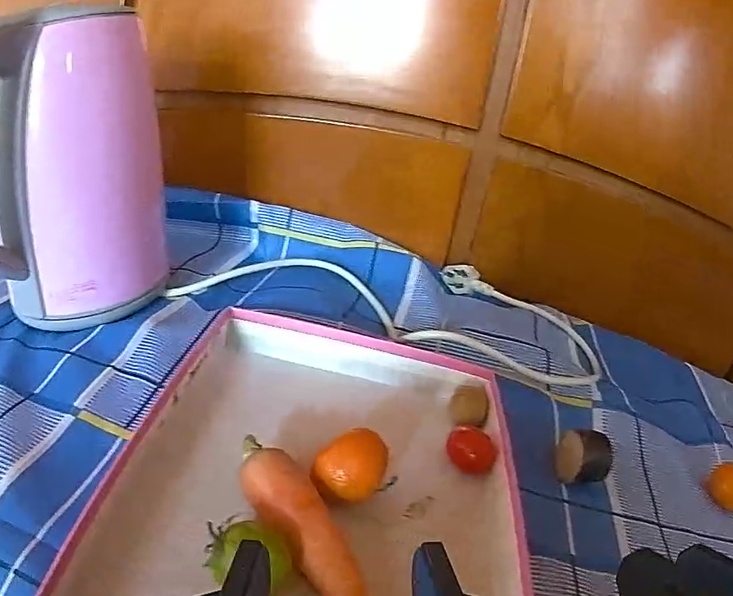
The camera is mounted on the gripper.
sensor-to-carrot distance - 0.194 metres.
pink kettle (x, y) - x=80, y=171
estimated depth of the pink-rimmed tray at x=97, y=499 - 0.174 metres.
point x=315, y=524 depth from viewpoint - 0.197 metres.
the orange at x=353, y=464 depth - 0.225 metres.
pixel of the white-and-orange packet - No white-and-orange packet visible.
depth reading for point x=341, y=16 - 0.435 metres.
